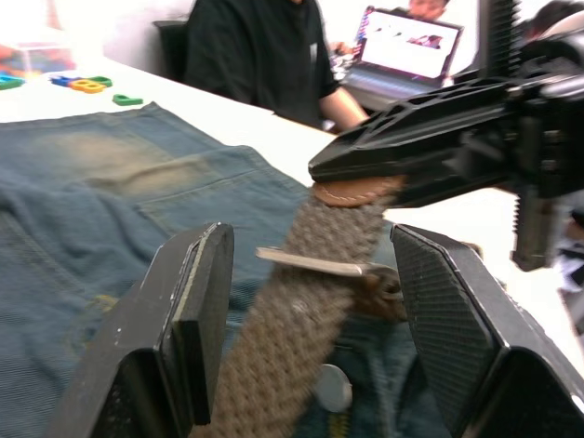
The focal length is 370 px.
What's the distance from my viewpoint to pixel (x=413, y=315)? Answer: 0.086 meters
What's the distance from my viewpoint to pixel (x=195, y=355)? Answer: 0.061 meters
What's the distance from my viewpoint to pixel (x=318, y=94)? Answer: 0.988 meters
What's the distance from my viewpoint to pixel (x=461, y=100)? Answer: 0.130 meters
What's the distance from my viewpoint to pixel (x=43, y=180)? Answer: 0.310 meters
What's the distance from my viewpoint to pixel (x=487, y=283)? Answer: 0.065 meters
